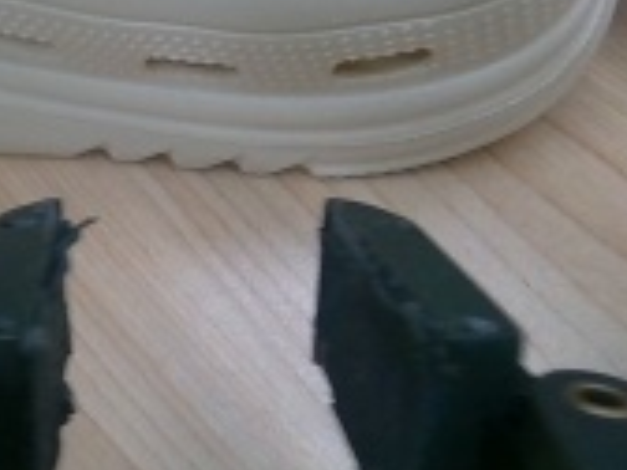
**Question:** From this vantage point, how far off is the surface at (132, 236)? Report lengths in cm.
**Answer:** 17.7

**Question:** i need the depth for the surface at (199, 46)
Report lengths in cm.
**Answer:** 15.2

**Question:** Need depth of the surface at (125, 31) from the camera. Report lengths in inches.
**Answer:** 5.8

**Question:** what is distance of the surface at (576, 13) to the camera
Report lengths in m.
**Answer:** 0.164

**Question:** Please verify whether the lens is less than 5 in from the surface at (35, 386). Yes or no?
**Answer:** Yes

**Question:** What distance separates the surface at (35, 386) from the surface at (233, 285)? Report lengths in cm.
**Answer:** 10.0

